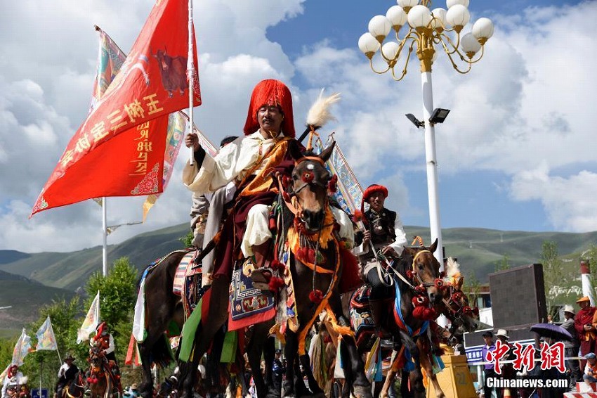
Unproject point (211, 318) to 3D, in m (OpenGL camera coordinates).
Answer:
(-1.06, -1.45, -8.66)

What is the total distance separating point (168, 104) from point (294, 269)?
9.90 ft

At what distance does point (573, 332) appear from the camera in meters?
14.5

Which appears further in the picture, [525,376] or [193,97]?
[525,376]

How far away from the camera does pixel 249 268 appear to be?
26.1 ft

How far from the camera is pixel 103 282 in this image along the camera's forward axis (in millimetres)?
41625

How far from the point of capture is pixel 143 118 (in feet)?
28.8

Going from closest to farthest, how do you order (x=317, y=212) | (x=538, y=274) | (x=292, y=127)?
(x=317, y=212), (x=292, y=127), (x=538, y=274)

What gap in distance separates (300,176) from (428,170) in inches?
415

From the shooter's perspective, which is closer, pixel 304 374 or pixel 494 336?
pixel 304 374

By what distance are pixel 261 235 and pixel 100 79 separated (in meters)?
15.0

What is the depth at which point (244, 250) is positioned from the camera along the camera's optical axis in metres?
7.87

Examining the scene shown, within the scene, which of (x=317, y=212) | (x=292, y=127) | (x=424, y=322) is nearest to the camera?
(x=317, y=212)

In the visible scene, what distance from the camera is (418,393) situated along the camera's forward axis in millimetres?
9406

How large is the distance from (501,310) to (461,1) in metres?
8.93

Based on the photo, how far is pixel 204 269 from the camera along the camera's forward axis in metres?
8.73

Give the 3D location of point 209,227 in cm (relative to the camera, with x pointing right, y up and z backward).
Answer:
(-109, -35, -877)

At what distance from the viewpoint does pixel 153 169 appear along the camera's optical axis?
9.80 metres

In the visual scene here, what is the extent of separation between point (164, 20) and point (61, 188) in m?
2.62

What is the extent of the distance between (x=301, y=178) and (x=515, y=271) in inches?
570

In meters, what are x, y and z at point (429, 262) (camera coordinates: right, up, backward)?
(1.94, -0.94, -10.55)

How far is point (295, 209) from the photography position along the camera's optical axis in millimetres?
7383

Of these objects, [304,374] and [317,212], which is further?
[304,374]
